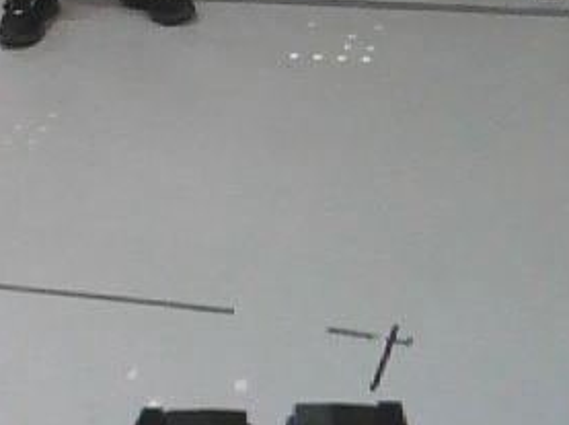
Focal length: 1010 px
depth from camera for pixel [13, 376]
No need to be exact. 145 cm.
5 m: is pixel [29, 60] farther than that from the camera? No.
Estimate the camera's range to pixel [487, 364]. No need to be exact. 140 cm.
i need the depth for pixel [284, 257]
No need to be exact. 163 cm.
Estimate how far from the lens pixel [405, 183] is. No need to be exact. 178 cm.
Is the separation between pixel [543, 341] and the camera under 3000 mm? Yes.
